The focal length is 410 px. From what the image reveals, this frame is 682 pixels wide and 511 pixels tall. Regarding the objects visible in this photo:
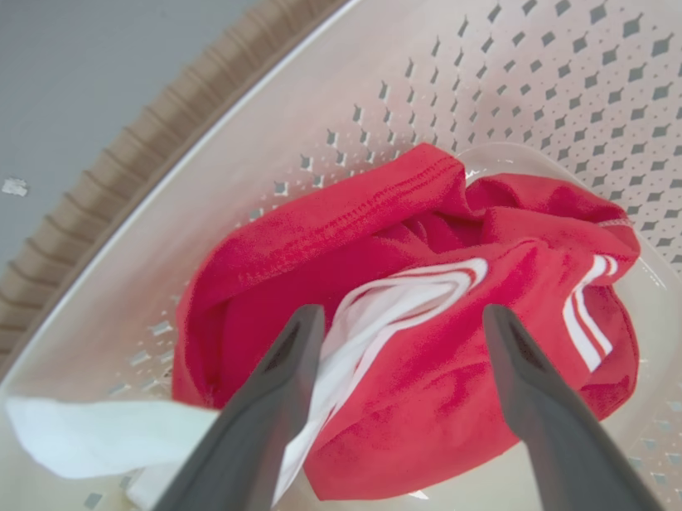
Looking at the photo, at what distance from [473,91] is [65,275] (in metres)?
0.161

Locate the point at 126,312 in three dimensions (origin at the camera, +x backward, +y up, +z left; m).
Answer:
(-0.144, -0.019, 0.069)

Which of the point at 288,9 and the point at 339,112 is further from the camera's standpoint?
the point at 339,112

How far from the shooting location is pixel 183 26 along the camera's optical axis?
0.288 metres

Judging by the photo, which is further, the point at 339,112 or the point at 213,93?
the point at 339,112

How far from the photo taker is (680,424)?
155 millimetres

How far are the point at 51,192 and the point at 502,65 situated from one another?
0.925 feet

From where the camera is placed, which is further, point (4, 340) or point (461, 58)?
point (461, 58)

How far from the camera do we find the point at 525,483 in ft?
0.662

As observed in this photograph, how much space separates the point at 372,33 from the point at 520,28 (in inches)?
2.25

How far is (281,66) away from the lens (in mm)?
114

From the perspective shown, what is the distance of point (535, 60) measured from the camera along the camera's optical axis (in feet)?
0.481

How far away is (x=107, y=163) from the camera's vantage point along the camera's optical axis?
0.106 meters

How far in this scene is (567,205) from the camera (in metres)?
0.165

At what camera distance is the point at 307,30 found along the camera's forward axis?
4.37 inches

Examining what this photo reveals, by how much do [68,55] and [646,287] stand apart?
1.268 feet

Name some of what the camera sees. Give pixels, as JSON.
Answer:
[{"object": "crumpled red garment", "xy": [345, 229]}]

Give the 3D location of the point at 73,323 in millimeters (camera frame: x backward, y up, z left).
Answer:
(-128, -20, 76)
